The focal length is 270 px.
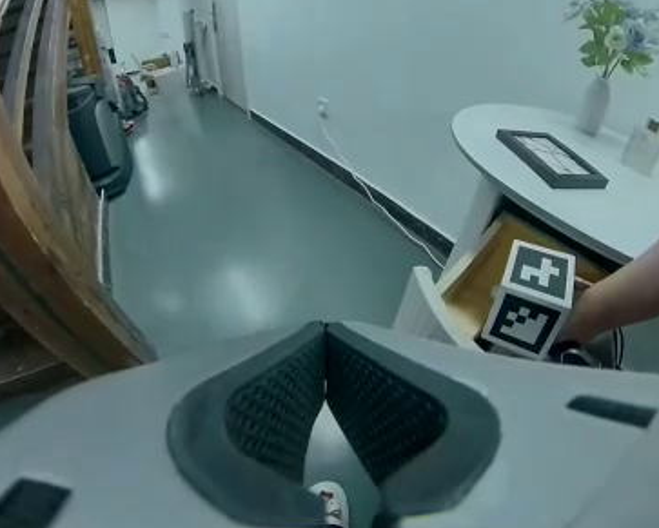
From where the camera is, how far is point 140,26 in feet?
8.719

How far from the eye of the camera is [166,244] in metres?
1.200

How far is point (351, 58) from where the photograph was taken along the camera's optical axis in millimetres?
1035

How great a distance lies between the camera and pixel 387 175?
1258mm

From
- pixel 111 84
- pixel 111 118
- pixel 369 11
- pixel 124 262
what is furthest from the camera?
pixel 111 84

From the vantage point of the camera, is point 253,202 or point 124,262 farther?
point 253,202

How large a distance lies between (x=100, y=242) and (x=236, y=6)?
6.933 feet

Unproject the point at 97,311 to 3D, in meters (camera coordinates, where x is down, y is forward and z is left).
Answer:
(0.133, 0.511, 0.507)

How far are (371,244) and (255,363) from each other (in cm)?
120.7

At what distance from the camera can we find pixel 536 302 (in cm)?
20.7

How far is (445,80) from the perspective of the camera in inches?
30.53

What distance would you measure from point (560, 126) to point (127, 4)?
5328mm

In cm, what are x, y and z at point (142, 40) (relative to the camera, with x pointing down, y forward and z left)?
(-334.0, 282.3, 300.8)

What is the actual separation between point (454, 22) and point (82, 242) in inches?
61.84

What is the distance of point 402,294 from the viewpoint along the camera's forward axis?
108.9 cm

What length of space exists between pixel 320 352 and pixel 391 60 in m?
1.176

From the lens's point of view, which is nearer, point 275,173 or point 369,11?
point 369,11

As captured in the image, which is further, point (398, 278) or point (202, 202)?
point (202, 202)

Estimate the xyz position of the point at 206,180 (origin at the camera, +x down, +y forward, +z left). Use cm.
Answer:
(-49.8, 156.0, 77.7)

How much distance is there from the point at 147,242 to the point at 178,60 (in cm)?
388.4

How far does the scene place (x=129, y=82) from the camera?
2.242m

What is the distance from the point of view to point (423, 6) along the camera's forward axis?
654 millimetres

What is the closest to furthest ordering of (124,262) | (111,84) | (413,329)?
(413,329) → (124,262) → (111,84)
